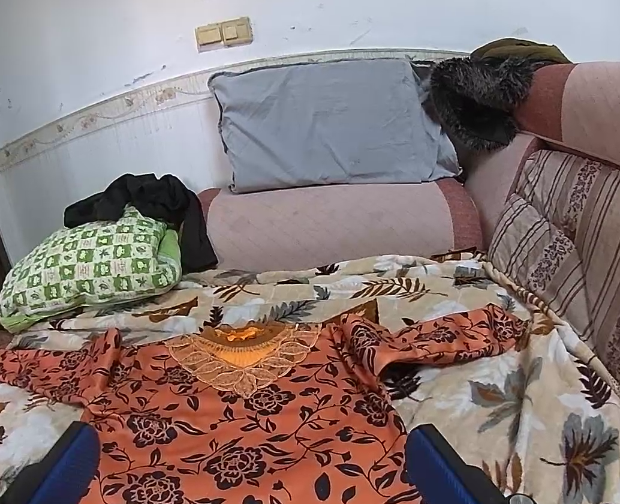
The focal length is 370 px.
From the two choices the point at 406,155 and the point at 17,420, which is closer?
the point at 17,420

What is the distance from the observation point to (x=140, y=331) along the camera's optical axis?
2.309 ft

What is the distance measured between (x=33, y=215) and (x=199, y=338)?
106.8 cm

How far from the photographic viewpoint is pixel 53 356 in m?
0.622

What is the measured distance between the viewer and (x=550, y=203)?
705 millimetres

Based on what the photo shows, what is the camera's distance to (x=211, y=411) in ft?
1.563

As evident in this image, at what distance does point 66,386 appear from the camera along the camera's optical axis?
20.70 inches

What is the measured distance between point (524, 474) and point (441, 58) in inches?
44.30

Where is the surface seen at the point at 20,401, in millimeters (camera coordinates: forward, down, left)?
(484, 258, 532)

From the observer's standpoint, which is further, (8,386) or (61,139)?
(61,139)

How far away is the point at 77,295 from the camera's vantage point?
0.741 meters

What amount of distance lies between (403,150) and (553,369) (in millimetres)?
691

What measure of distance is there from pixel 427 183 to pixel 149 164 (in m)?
0.858

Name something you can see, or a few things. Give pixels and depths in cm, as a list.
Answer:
- sofa (333,223): 90.9 cm
- green pillow (87,265): 74.8 cm

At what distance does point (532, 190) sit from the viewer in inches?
30.21

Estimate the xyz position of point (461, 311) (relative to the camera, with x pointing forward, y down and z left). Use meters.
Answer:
(0.685, 0.105, -0.304)

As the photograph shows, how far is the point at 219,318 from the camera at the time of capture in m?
0.731

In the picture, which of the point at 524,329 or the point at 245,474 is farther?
the point at 524,329
